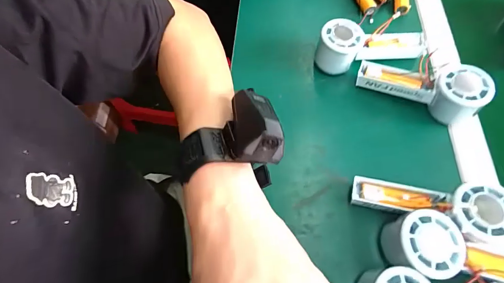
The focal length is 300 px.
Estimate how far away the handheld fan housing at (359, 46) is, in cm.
42.9
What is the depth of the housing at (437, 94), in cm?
39.3
